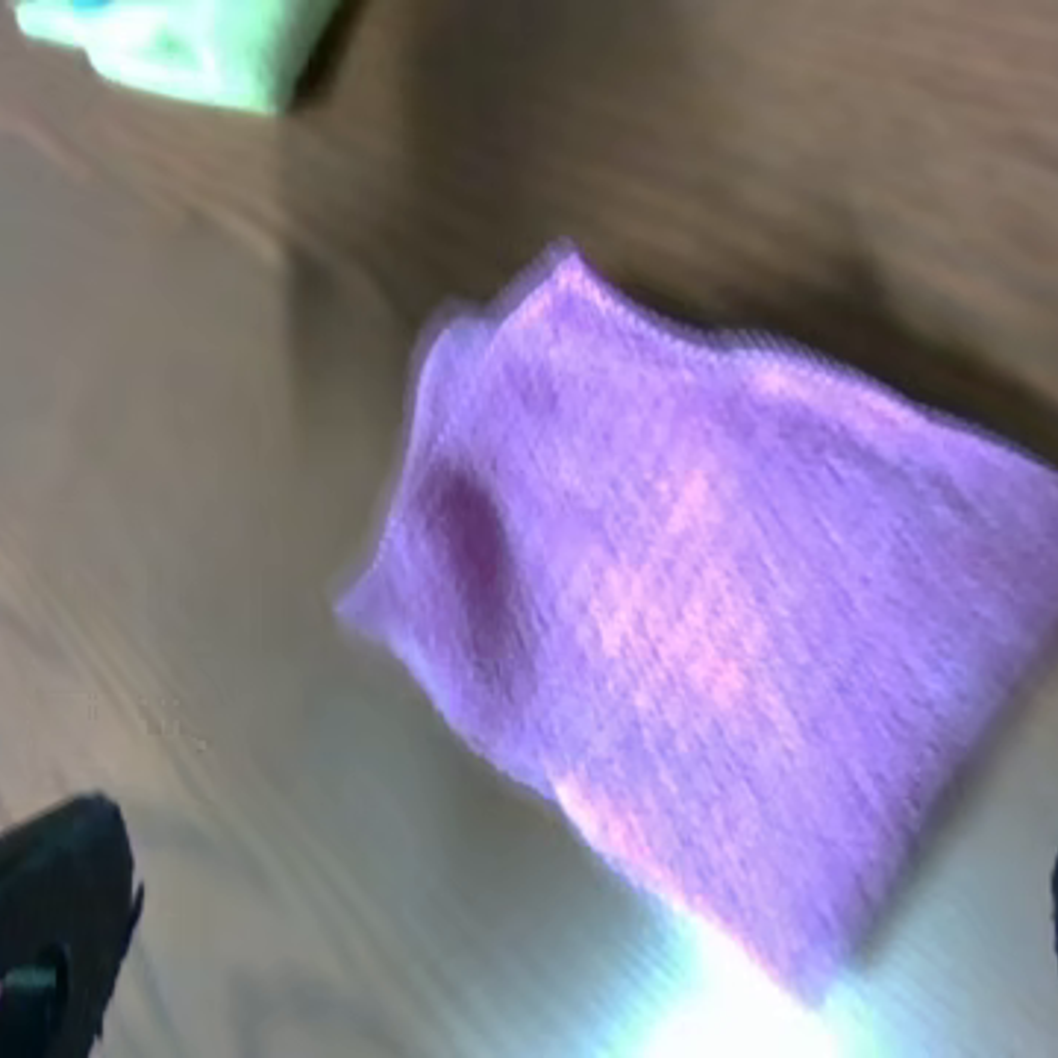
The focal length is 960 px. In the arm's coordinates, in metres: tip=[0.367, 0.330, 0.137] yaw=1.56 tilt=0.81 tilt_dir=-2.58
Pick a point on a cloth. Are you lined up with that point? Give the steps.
Cloth: at (724, 583)
Where the gripper would land if it went straight down: (857, 811)
Gap right in the image ≈ -0.022 m
Gap up in the image ≈ 0.046 m
Image right, in the arm's axes = (cos(yaw), sin(yaw)) = (cos(1.56), sin(1.56)) = (0.011, 1.000)
Image up, in the arm's axes = (-sin(yaw), cos(yaw)) = (-1.000, 0.011)
Move = gap right × image right + gap up × image up = -0.022 × (0.011, 1.000) + 0.046 × (-1.000, 0.011) = (-0.046, -0.021) m
Goal = tip + move = (0.367, 0.330) + (-0.046, -0.021) = (0.321, 0.309) m
Length of the move = √((-0.046)² + (-0.021)²) = 0.051 m
Lined up (within 0.02 m)? 0.051 ≥ 0.02, so no
